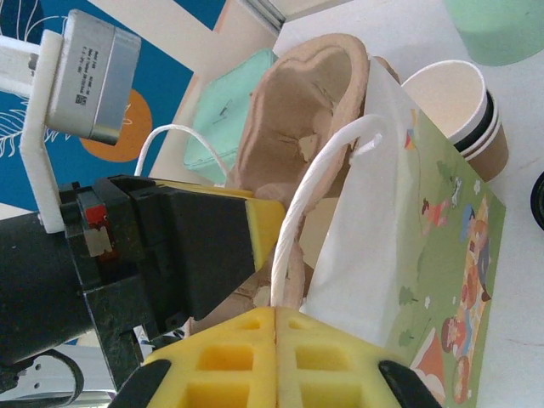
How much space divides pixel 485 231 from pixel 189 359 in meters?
0.319

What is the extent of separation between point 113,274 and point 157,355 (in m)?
0.060

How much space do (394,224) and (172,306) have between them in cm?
11.7

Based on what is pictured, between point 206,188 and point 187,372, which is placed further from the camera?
point 206,188

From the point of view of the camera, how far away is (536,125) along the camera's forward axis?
0.353m

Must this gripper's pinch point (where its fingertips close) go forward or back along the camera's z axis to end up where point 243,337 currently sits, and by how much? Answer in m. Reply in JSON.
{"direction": "back", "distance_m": 0.021}

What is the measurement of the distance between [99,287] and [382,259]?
0.421 ft

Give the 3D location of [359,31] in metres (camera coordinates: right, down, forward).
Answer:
(0.164, -0.319, 0.611)

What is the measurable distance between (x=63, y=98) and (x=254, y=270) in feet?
0.338

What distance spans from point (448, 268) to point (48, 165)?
0.810 feet

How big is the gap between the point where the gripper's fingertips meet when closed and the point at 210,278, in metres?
0.060

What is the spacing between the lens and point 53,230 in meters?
0.121

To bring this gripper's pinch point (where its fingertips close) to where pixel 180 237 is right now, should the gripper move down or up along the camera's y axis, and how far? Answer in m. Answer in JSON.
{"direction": "up", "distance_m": 0.020}

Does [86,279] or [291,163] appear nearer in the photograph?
[86,279]

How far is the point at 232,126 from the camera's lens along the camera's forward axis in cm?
63.7

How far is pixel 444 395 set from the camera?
10.01 inches

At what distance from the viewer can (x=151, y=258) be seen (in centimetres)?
13.8

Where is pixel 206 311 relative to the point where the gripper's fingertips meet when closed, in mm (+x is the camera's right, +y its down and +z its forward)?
(-30, 14, 55)

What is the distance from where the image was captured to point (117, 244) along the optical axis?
116 mm

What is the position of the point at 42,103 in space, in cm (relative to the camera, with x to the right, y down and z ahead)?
(-7.6, -3.4, 11.1)

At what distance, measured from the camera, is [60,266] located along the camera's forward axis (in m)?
0.122

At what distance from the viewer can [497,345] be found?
31.4cm

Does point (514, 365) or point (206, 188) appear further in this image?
point (514, 365)

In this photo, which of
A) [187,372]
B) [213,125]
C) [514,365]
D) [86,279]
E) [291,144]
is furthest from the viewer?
[213,125]

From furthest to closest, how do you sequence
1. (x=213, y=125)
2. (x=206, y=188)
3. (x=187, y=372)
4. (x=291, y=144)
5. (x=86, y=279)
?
(x=213, y=125), (x=291, y=144), (x=206, y=188), (x=86, y=279), (x=187, y=372)

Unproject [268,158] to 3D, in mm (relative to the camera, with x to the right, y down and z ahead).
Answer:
(-2, -32, 233)

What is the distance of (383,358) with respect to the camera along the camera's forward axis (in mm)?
65
